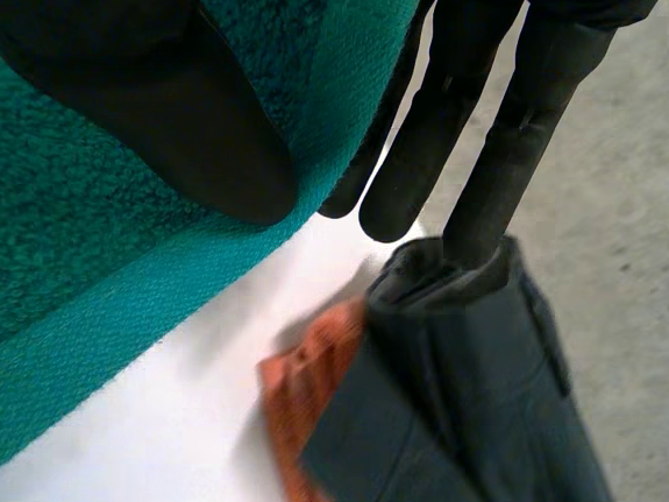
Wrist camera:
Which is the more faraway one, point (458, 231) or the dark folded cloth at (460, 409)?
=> the dark folded cloth at (460, 409)
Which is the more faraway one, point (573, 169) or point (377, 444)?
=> point (573, 169)
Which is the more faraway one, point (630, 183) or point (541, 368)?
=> point (630, 183)
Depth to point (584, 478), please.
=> 0.176 m
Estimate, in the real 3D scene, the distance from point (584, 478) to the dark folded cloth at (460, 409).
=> 0.057 m
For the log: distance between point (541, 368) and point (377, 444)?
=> 0.070 m
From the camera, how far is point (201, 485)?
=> 0.184 m
